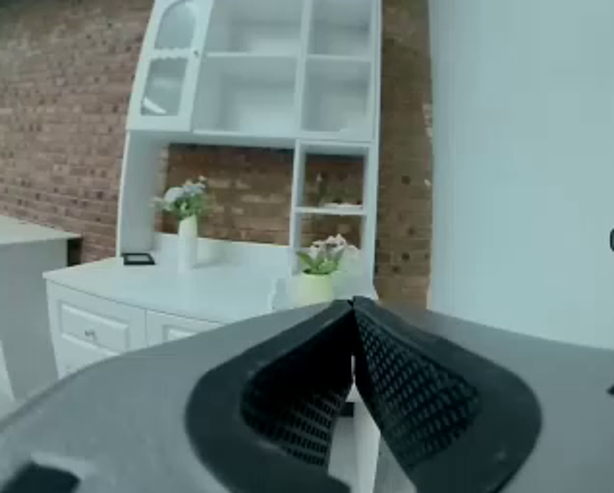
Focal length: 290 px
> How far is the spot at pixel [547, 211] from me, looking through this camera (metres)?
About 0.532 metres from the camera.
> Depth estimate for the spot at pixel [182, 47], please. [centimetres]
About 93.7 centimetres from the camera.
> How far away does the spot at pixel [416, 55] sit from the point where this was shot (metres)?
Roughly 1.124 metres from the viewpoint.
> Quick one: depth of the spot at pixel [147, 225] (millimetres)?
That's 1236 millimetres.
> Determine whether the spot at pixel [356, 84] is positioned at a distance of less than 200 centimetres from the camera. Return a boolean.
True
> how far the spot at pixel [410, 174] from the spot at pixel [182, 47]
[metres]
I'd say 1.123 metres.
